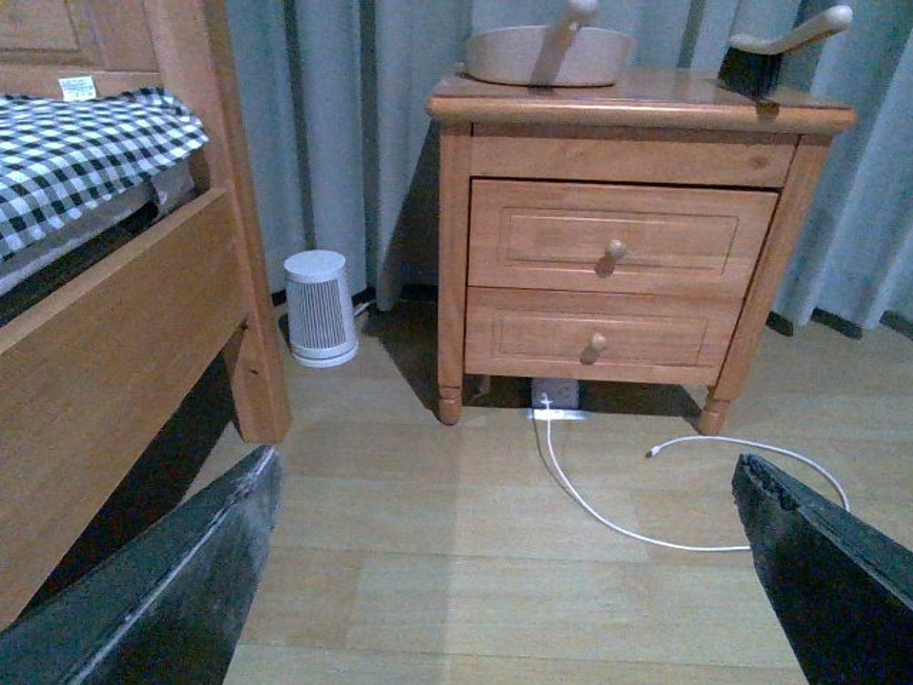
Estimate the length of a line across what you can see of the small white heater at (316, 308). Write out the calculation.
Actual span ≈ 11.6 cm
Opposite edges: (287, 314), (351, 303)
Apparent span = √((351 − 287)² + (314 − 303)²) = 65 px
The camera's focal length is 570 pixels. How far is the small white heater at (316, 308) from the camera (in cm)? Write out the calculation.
Distance = focal length × actual span / apparent span = 570 × 11.6 / 65 = 101.7 cm
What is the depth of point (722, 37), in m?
0.872
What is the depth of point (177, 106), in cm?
61.1
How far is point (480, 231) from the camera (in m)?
0.746
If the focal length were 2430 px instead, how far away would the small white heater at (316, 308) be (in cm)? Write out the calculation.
Distance = focal length × actual span / apparent span = 2430 × 11.6 / 65 = 433.7 cm
